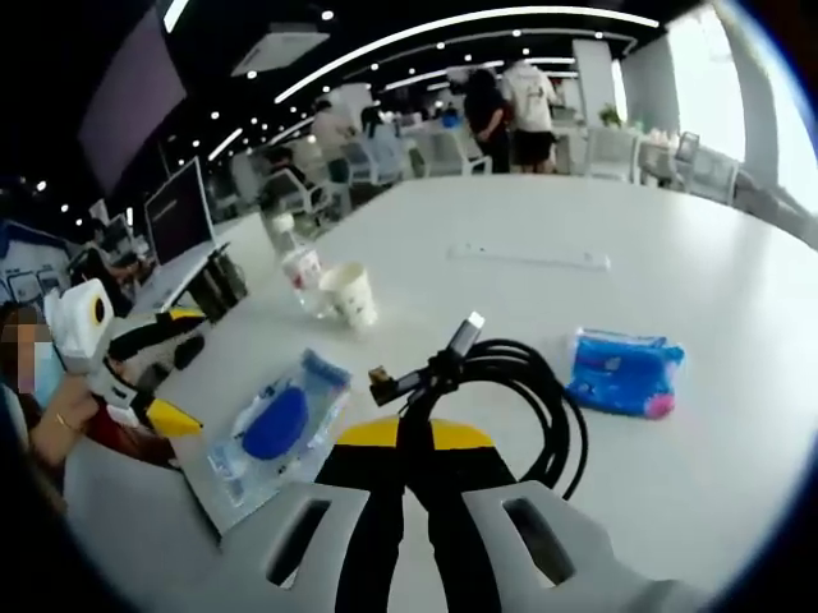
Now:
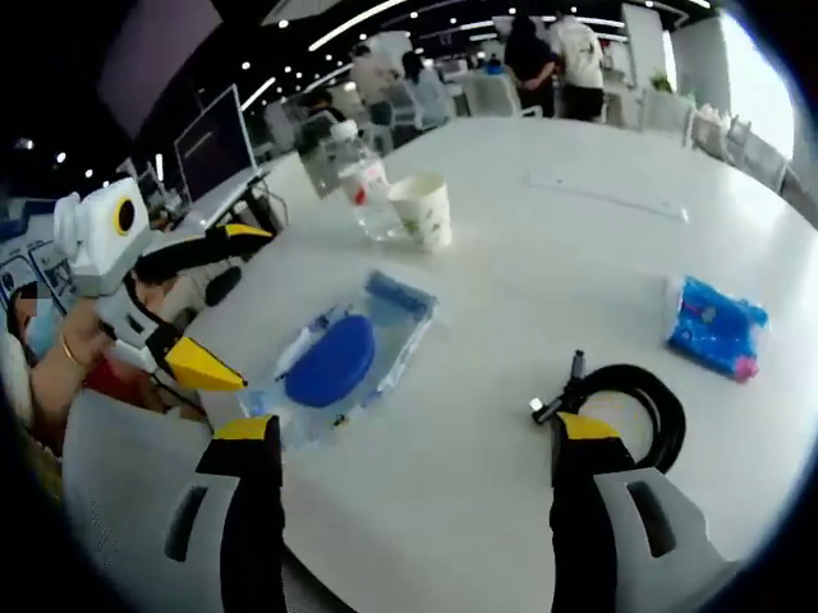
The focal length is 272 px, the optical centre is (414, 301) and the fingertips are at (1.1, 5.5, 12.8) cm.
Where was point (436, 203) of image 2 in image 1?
[356, 291]
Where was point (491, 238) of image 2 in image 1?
[409, 314]
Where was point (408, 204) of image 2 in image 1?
[333, 293]
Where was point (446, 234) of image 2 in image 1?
[370, 314]
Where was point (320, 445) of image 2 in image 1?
[268, 488]
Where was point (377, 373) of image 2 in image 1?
[308, 434]
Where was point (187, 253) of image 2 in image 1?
[145, 335]
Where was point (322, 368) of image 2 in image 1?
[269, 430]
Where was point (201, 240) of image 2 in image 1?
[154, 324]
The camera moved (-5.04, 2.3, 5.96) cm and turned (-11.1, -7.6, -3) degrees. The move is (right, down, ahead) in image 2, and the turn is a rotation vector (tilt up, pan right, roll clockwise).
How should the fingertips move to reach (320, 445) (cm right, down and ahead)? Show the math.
Match in image 1: (268, 488)
Lens distortion: too large to triangulate
Depth ≈ 19.7 cm
Right of the camera ≈ -8.0 cm
Down from the camera ≈ 12.2 cm
Offset = (right, down, depth) − fingertips = (-8.0, 12.2, 19.7) − (1.1, 5.5, 12.8) = (-9.1, 6.7, 6.9) cm
Between the fingers? no
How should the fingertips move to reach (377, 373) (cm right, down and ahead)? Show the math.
Match in image 1: (308, 434)
Lens distortion: too large to triangulate
Depth ≈ 21.7 cm
Right of the camera ≈ -3.0 cm
Down from the camera ≈ 5.9 cm
Offset = (right, down, depth) − fingertips = (-3.0, 5.9, 21.7) − (1.1, 5.5, 12.8) = (-4.1, 0.4, 8.9) cm
Between the fingers? no
